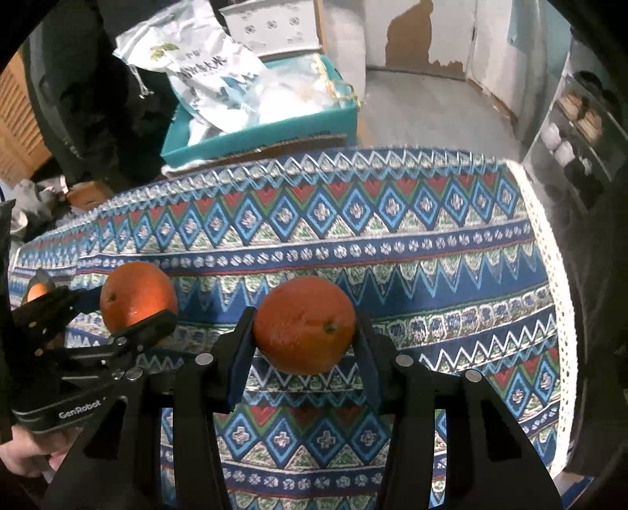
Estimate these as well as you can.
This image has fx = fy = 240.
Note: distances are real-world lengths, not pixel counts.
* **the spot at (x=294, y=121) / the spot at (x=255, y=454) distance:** 42.1 cm
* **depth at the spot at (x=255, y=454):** 14.7 cm
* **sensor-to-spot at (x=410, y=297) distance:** 19.5 cm
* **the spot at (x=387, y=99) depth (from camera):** 94.4 cm
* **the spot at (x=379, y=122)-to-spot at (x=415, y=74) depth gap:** 20.5 cm
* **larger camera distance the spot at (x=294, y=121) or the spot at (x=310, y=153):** The spot at (x=294, y=121)
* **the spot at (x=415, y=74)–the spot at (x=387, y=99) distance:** 47.6 cm
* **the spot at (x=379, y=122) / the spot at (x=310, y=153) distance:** 82.2 cm
